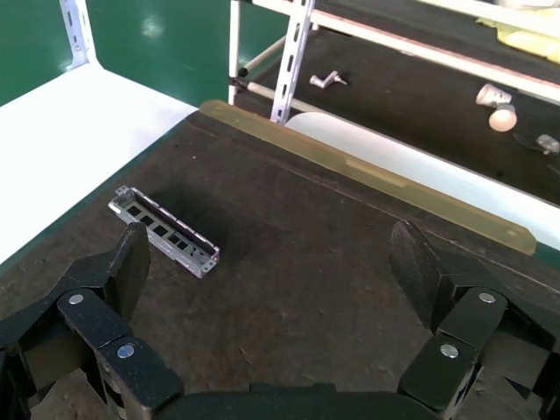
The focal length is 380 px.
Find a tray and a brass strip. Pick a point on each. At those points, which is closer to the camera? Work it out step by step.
Tray: at (168, 237), depth ≈ 38.2 cm
Brass strip: at (365, 175), depth ≈ 47.4 cm
Depths: 38.2 < 47.4
Answer: tray
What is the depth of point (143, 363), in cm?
8.2
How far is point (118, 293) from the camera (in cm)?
12.0
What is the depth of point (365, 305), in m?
0.356
